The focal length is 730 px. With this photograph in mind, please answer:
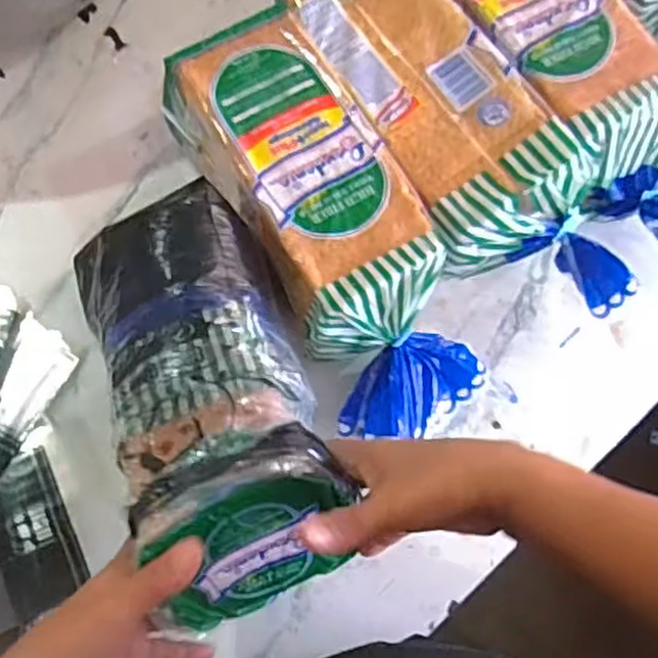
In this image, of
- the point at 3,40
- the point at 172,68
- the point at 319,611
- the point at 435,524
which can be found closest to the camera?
the point at 435,524

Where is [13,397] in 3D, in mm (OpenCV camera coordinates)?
(-260, 57, 583)

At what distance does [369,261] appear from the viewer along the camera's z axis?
0.539 meters

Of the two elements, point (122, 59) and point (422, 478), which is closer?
point (422, 478)

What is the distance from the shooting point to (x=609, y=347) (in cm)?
63.7

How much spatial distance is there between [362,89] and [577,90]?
0.554 ft

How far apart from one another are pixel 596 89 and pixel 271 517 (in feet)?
1.400

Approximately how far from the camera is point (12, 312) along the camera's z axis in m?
0.611

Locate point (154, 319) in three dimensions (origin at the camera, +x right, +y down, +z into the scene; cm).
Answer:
(-12.1, -0.6, 50.3)

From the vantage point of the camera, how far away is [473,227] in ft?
1.838

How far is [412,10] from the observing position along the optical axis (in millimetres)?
624

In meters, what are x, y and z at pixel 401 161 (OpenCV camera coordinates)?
(0.054, -0.126, 0.581)

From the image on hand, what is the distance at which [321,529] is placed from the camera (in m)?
0.355

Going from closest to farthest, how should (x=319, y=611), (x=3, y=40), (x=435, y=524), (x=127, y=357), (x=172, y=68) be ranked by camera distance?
(x=435, y=524)
(x=127, y=357)
(x=319, y=611)
(x=172, y=68)
(x=3, y=40)

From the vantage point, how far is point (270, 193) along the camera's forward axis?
1.821 feet

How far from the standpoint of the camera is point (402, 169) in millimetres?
574

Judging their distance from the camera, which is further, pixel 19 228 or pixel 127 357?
pixel 19 228

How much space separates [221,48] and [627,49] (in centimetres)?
32.2

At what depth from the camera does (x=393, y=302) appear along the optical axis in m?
0.547

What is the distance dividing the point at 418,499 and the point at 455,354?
0.239 m

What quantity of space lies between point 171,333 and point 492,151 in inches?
11.04

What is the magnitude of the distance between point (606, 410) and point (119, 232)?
0.419 meters
